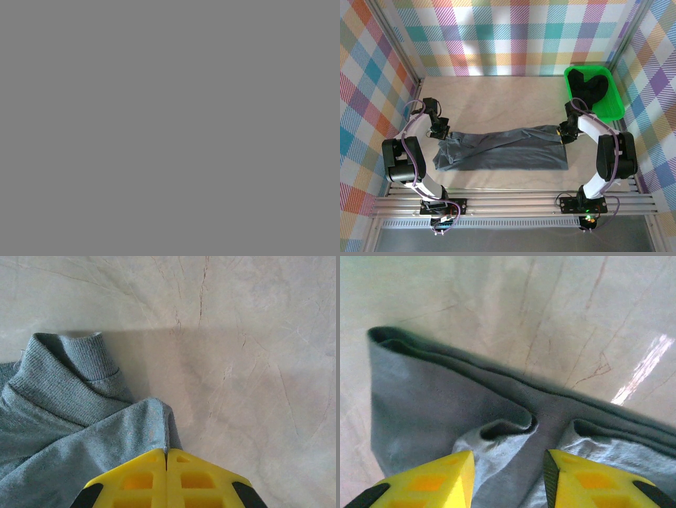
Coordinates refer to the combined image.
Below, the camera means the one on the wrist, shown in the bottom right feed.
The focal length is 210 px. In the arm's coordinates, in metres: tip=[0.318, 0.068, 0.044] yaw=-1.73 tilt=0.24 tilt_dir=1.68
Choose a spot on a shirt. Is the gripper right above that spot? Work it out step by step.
Shirt: pixel (471, 365)
Where the gripper would land: (515, 437)
Offset right in the image ≈ -0.025 m
Offset up in the image ≈ 0.031 m
Image right, in the arm's axes = (cos(yaw), sin(yaw)) = (cos(-1.73), sin(-1.73)) = (-0.159, -0.987)
Image up, in the arm's axes = (-sin(yaw), cos(yaw)) = (0.987, -0.159)
Move = offset right × image right + offset up × image up = -0.025 × (-0.159, -0.987) + 0.031 × (0.987, -0.159) = (0.035, 0.020) m
Target = tip + move = (0.318, 0.068) + (0.035, 0.020) = (0.353, 0.088) m
Distance to move = √(0.035² + 0.020²) = 0.040 m
Lined up (within 0.02 m)? 0.040 ≥ 0.02, so no
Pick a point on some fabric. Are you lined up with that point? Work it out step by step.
Fabric: pixel (502, 429)
Where the gripper would land: (515, 437)
Offset right in the image ≈ -0.007 m
Offset up in the image ≈ 0.004 m
Image right, in the arm's axes = (cos(yaw), sin(yaw)) = (cos(-1.73), sin(-1.73)) = (-0.159, -0.987)
Image up, in the arm's axes = (-sin(yaw), cos(yaw)) = (0.987, -0.159)
Move = offset right × image right + offset up × image up = -0.007 × (-0.159, -0.987) + 0.004 × (0.987, -0.159) = (0.005, 0.006) m
Target = tip + move = (0.318, 0.068) + (0.005, 0.006) = (0.323, 0.074) m
Distance to move = √(0.005² + 0.006²) = 0.008 m
Lined up (within 0.02 m)? 0.008 < 0.02, so yes
